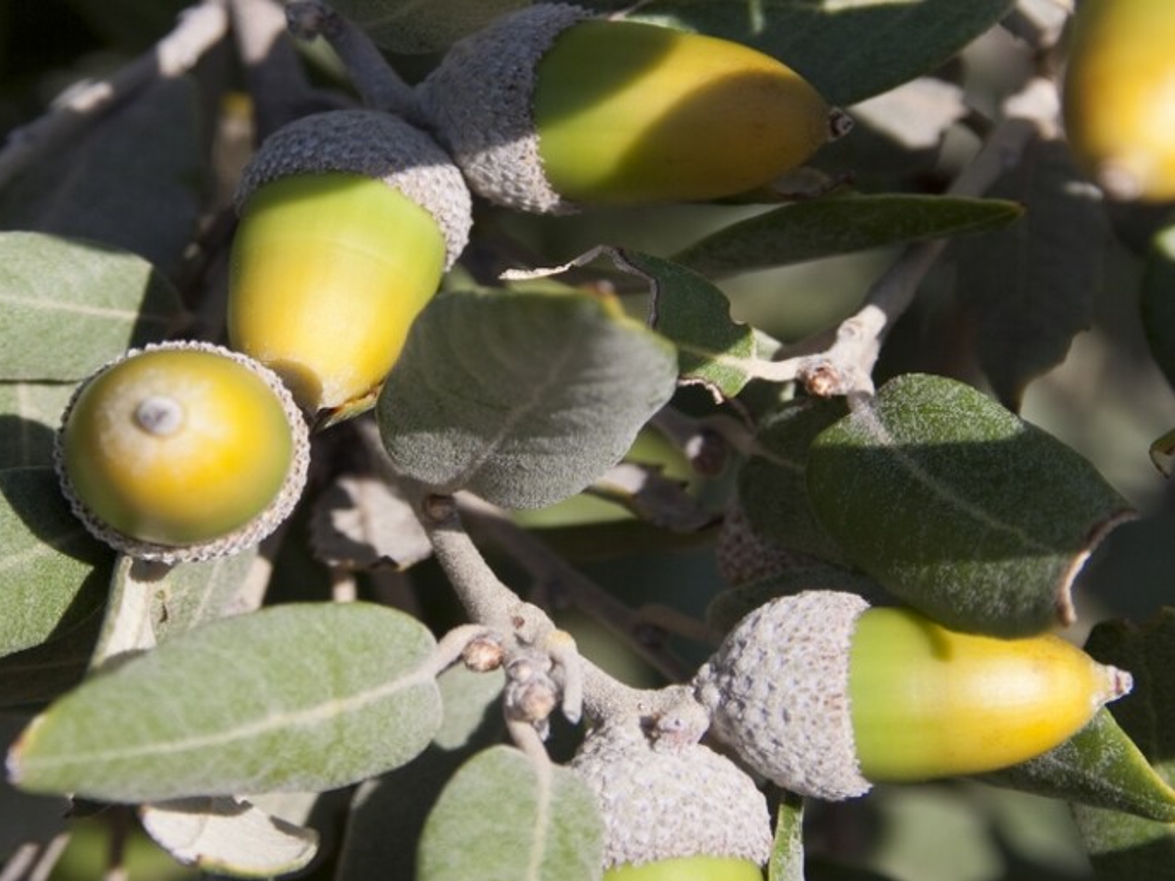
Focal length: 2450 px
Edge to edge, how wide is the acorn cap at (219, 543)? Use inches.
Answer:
0.6
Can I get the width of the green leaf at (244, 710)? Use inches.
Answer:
0.4
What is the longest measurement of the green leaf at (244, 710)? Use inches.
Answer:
1.0
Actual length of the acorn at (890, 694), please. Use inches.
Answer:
1.1
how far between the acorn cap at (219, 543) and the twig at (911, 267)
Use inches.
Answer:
2.4
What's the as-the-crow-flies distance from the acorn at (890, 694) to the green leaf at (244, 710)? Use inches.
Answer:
1.6
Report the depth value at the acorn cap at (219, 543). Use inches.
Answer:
6.1
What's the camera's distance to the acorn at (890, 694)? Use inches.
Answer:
6.1
